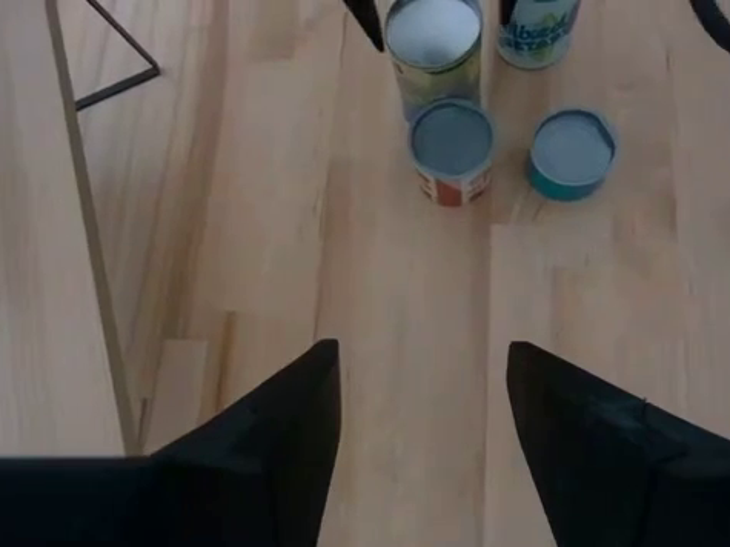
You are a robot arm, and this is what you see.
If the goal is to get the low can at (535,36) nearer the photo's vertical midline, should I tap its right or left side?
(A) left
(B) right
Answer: B
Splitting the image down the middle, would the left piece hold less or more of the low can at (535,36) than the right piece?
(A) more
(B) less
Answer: B
